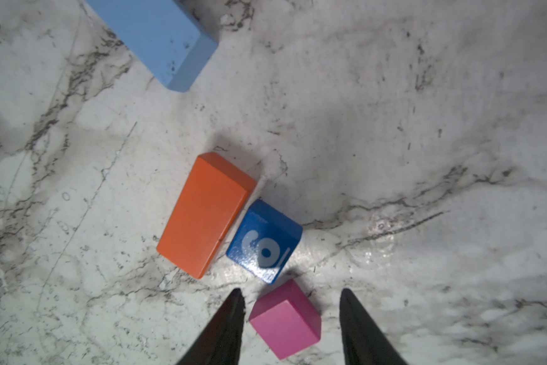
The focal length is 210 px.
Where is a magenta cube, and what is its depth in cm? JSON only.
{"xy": [285, 321], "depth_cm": 11.5}
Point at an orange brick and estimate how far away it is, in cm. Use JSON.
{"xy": [203, 215], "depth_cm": 10.7}
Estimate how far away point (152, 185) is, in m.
0.125
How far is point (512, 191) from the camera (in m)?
0.097
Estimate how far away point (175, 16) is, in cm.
8.8
